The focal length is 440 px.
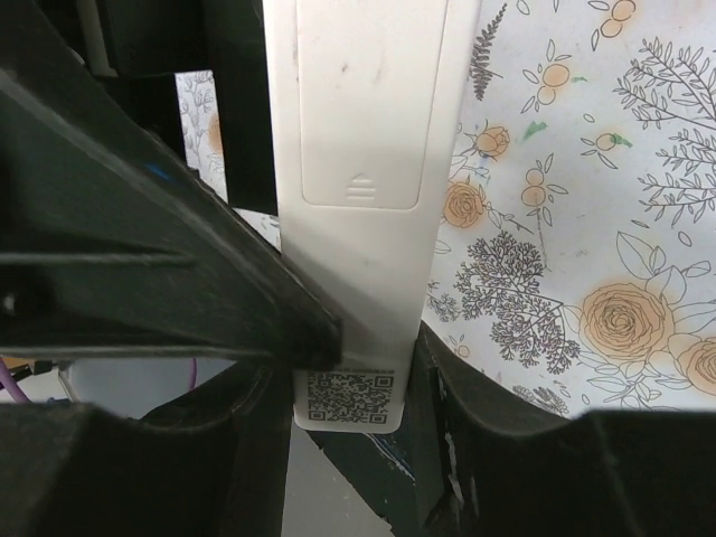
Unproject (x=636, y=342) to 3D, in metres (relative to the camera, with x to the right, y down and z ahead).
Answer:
(0.136, 0.034, 0.213)

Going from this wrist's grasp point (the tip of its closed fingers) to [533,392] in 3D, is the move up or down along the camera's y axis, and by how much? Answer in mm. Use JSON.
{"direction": "down", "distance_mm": 48}

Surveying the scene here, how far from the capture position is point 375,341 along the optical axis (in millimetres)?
116

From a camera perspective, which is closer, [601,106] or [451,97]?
[451,97]

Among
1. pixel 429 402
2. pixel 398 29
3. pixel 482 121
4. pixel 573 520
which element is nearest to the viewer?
pixel 573 520

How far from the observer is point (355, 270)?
0.101 m

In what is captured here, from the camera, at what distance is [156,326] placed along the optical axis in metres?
0.096

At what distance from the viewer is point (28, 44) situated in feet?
0.239

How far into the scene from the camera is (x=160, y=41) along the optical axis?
13.1 centimetres

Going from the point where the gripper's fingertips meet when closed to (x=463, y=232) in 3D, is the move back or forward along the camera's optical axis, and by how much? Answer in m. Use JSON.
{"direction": "forward", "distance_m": 0.115}

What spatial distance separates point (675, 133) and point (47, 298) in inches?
9.49

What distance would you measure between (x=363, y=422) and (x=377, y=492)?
23.1 cm

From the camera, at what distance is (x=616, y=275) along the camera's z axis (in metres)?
0.215

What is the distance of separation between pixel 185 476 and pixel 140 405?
2.138 ft

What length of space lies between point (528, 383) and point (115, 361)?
0.619 metres

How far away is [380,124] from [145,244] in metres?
0.051

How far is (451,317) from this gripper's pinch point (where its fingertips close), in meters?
0.141

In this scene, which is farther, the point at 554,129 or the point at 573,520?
the point at 554,129

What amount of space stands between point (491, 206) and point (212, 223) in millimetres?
200

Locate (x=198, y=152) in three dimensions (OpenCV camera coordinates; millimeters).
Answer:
(-160, -120, 437)

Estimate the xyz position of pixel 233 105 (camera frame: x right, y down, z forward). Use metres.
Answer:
(-0.043, -0.058, 0.152)

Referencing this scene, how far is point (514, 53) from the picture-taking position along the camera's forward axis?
233 millimetres

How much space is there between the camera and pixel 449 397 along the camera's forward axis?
0.273 ft

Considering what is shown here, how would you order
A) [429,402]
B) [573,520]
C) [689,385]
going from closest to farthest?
[573,520], [429,402], [689,385]

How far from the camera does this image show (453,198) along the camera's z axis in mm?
266

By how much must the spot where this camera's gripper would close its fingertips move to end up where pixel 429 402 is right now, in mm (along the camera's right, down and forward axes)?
(16, 8, -57)

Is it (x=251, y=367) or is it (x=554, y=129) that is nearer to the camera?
(x=251, y=367)
